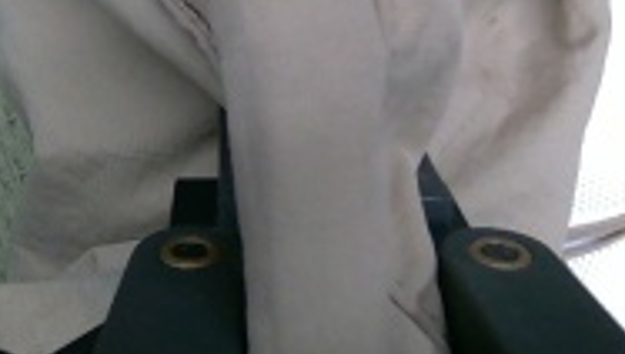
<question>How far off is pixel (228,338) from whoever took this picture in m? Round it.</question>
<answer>0.07 meters</answer>
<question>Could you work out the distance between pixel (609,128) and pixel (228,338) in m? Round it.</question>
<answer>0.34 meters</answer>
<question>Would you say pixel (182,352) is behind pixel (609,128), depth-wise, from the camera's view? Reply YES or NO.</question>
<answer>NO</answer>
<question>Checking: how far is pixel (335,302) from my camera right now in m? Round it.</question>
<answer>0.07 meters</answer>
